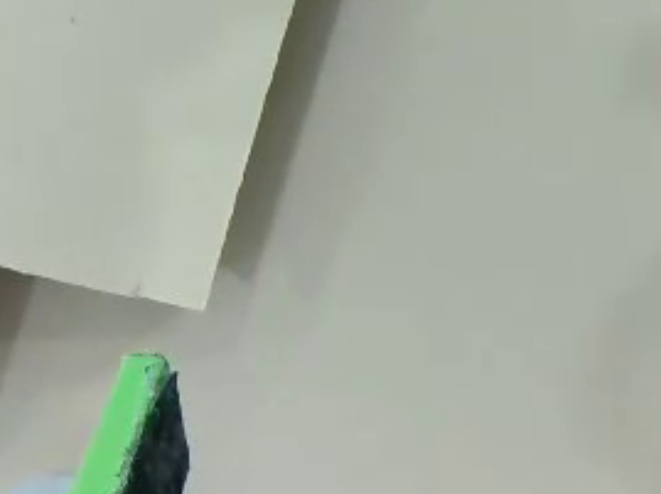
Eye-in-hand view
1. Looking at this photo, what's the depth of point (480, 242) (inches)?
Around 14.7 in.
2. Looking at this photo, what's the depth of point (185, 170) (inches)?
Around 14.1 in.
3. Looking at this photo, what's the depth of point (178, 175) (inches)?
Around 14.1 in.
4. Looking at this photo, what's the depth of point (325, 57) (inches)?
Around 15.1 in.
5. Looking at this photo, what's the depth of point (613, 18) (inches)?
Around 13.8 in.
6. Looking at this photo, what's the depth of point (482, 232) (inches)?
Around 14.6 in.
